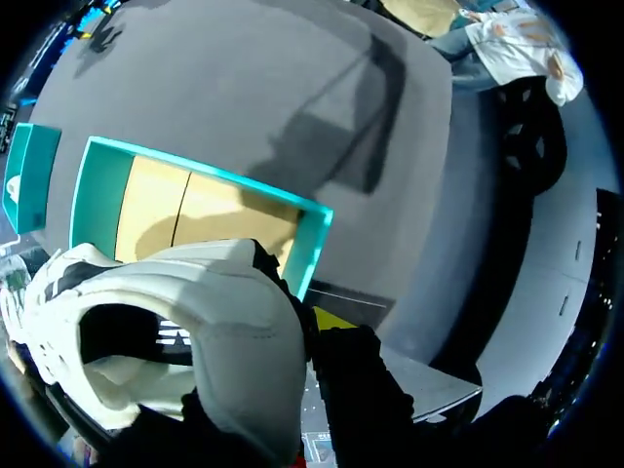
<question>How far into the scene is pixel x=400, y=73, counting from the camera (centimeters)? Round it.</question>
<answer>34cm</answer>
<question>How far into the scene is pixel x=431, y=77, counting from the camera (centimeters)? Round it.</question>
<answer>35cm</answer>
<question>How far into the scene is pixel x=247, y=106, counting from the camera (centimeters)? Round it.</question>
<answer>31cm</answer>
